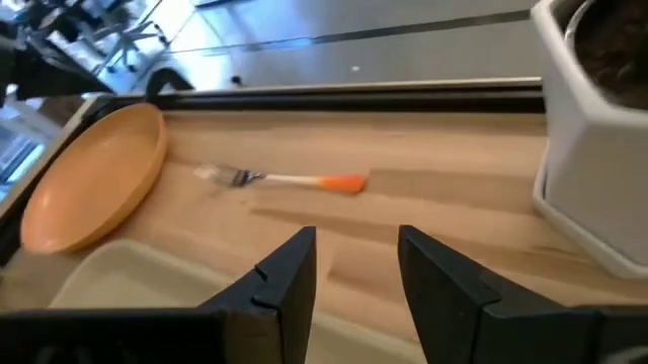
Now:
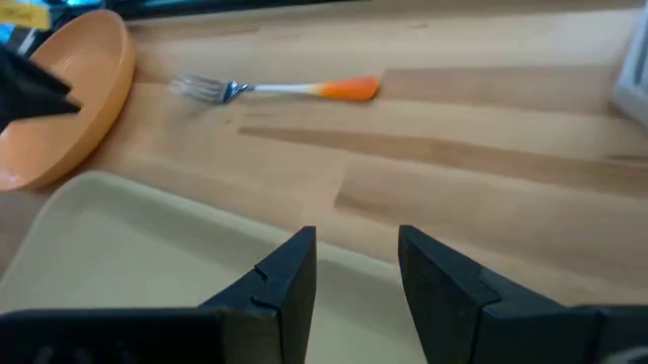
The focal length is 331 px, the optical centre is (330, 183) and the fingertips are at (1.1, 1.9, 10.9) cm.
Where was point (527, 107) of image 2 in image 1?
[475, 205]
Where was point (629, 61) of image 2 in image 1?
[538, 177]
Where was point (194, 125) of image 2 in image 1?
[214, 204]
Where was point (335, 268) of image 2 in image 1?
[327, 333]
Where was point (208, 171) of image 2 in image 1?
[222, 244]
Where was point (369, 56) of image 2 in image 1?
[358, 157]
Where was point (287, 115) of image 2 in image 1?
[290, 201]
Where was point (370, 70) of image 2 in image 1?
[358, 168]
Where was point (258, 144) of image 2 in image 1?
[266, 223]
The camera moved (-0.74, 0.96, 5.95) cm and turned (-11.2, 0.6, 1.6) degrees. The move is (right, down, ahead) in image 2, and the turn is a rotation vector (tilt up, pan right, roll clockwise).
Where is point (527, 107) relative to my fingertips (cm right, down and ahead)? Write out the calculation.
Match in image 1: (475, 205)
Lens distortion: small
Without the rotation = (475, 205) rotated by (11.2, -0.6, -1.6) degrees = (472, 136)
Shift in x = 472 − 527 = -55 px
Pixels from centre = 472 − 330 = 142 px
Depth = (focal length × move right − pixels from centre × move ahead) / shift = (331 × (-0.74) − 142 × 5.95) / (-55) = (-244.94 − 844.9) / (-55) = -1089.84 / (-55) = 19.8 cm
Right of the camera = (x − centre x) × depth / focal length = (527 − 330) × 19.8 / 331 = 11.8 cm
Down from the camera = (y − centre y) × depth / focal length = (107 − 183) × 19.8 / 331 = -4.5 cm
From the fingertips = (right, down, depth) − fingertips = (11.8, -4.5, 19.8) − (1.1, 1.9, 10.9) = (10.7, -6.4, 8.9) cm
Would the fingertips close on that exact spot? no
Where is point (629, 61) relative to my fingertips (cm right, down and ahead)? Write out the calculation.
Match in image 1: (538, 177)
Lens distortion: small
Without the rotation = (538, 177) rotated by (11.2, -0.6, -1.6) degrees = (537, 106)
Shift in x = 537 − 629 = -92 px
Pixels from centre = 537 − 330 = 207 px
Depth = (focal length × move right − pixels from centre × move ahead) / shift = (331 × (-0.74) − 207 × 5.95) / (-92) = (-244.94 − 1231.65) / (-92) = -1476.59 / (-92) = 16.0 cm
Right of the camera ≈ 14.6 cm
Down from the camera ≈ -6.0 cm
From the fingertips = (right, down, depth) − fingertips = (14.6, -6.0, 16.0) − (1.1, 1.9, 10.9) = (13.5, -7.9, 5.1) cm
Would the fingertips close on that exact spot? no
